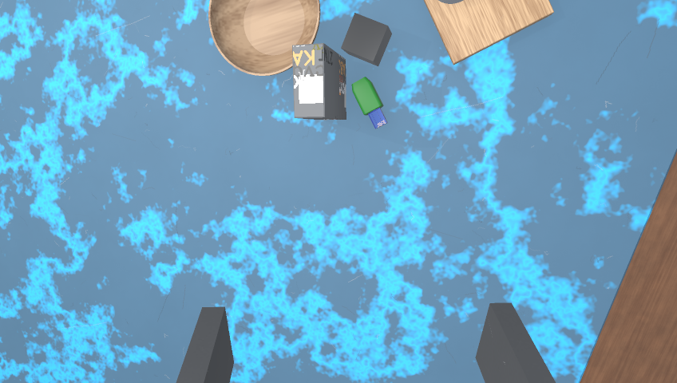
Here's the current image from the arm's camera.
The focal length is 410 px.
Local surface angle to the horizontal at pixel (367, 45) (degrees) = 0
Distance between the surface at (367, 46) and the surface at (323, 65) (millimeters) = 55
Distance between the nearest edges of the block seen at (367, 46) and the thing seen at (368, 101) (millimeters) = 13
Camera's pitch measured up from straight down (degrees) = 16
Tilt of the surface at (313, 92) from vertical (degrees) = 90
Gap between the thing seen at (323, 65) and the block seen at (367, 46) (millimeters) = 5
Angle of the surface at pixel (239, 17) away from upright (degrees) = 56
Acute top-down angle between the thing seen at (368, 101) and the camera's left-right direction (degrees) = 62
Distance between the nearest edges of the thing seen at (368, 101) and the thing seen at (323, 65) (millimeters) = 7
